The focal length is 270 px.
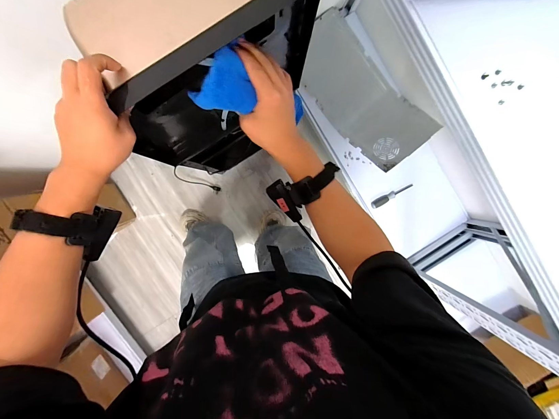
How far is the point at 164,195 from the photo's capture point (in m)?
1.318

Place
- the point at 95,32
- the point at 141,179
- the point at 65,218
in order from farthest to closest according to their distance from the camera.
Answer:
the point at 141,179, the point at 95,32, the point at 65,218

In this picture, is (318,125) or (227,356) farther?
(318,125)

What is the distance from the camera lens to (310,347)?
0.955 feet

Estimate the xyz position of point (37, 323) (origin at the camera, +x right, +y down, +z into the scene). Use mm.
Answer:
(-230, 108, 255)

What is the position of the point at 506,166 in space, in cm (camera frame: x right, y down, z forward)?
(85.1, -16.1, 101.2)

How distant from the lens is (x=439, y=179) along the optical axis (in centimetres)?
120.9

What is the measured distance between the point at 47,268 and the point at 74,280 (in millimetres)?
36

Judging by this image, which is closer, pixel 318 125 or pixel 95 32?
pixel 95 32

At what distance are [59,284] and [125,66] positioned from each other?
0.253m

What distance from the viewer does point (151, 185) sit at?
1303 millimetres

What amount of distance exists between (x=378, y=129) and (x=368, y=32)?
407mm

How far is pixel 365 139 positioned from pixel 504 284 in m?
1.002

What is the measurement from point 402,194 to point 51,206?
128.1 cm

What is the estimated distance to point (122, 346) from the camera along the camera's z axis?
1.181 metres

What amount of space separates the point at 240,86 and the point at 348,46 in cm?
103.0

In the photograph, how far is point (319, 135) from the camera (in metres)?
1.217

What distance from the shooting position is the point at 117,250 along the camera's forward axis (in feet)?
4.360

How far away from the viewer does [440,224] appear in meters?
1.247

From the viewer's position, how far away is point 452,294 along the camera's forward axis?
0.952 metres

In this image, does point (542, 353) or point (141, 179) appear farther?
point (141, 179)

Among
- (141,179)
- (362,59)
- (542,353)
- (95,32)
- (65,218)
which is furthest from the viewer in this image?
(141,179)

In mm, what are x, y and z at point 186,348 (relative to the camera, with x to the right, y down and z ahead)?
(-104, 157, 304)
